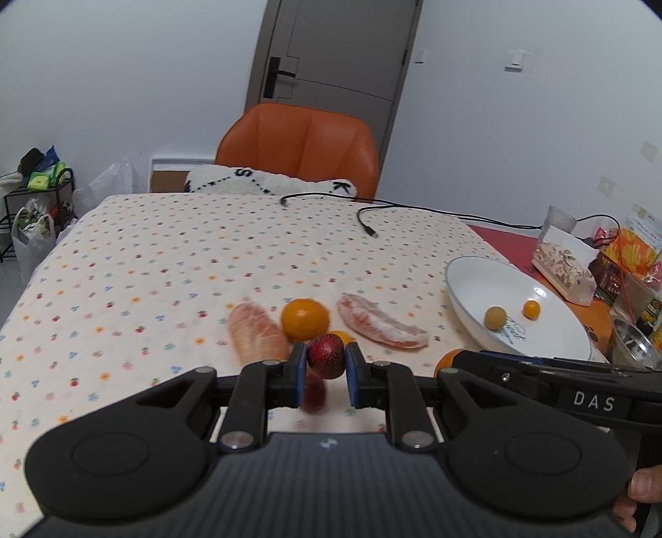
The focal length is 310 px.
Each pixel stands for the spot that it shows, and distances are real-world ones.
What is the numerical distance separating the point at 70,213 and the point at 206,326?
1.659 metres

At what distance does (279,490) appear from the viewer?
45 millimetres

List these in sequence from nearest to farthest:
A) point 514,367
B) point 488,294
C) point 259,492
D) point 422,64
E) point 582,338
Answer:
1. point 259,492
2. point 514,367
3. point 582,338
4. point 488,294
5. point 422,64

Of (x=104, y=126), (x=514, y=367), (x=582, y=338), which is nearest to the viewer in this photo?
(x=514, y=367)

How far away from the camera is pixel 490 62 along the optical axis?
0.939m

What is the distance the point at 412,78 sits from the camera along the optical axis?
1465mm

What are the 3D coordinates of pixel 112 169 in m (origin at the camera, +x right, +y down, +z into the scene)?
(-1.039, -0.520, 1.147)

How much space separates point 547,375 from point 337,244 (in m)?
0.326

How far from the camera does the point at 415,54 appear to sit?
4.618ft

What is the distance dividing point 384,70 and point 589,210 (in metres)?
1.362

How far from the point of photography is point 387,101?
1.598 metres

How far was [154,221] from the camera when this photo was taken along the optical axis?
0.362 meters

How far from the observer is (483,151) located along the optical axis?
3.550ft

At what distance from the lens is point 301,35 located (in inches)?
49.03

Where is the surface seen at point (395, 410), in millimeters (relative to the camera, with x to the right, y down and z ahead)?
(17, 34, 73)

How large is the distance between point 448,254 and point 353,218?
6.56 inches

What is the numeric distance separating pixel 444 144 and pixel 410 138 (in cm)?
29.6

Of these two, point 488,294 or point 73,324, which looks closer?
point 73,324

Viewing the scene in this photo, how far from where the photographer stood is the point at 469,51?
103.2cm

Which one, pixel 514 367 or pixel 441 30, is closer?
pixel 514 367

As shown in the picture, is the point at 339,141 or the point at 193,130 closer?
the point at 339,141

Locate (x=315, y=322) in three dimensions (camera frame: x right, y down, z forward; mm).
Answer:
(-10, 33, 225)

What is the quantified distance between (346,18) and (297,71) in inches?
17.20
